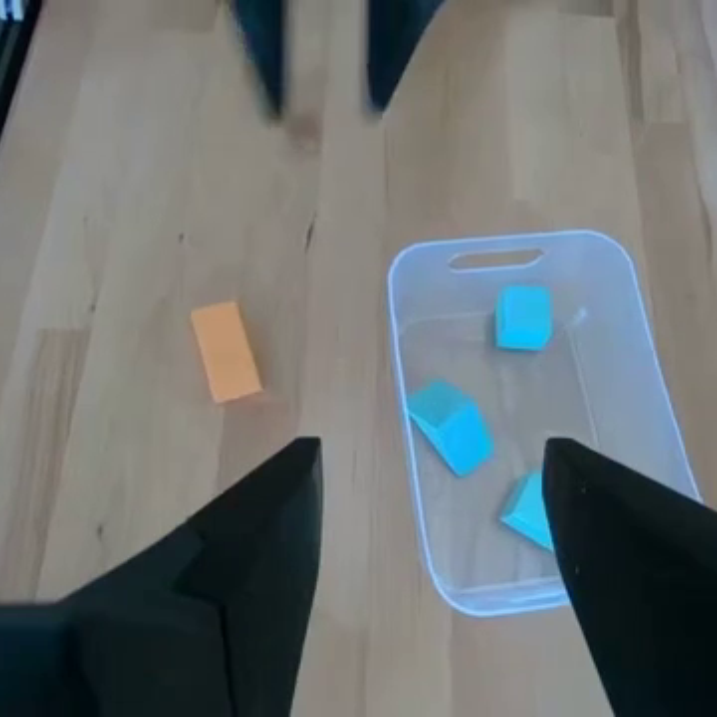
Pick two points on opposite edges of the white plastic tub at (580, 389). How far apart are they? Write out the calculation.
Actual size ≈ 15.4 cm
Opposite edges: (406, 438), (668, 398)
Apparent size = √((668 - 406)² + (438 - 398)²) = 265 px
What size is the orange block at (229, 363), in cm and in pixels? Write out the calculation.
Actual size ≈ 6.2 cm
Opposite edges: (213, 306), (238, 396)
Apparent size = √((238 - 213)² + (396 - 306)²) = 93 px
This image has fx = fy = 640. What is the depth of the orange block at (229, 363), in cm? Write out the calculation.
Depth = focal length · actual size / apparent size = 640 · 6.2 / 93 = 42.7 cm
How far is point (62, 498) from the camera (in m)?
0.38
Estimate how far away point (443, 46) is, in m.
0.53
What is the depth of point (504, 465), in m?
0.40
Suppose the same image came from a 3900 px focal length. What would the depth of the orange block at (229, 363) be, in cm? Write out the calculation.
Depth = focal length · actual size / apparent size = 3900 · 6.2 / 93 = 260.0 cm
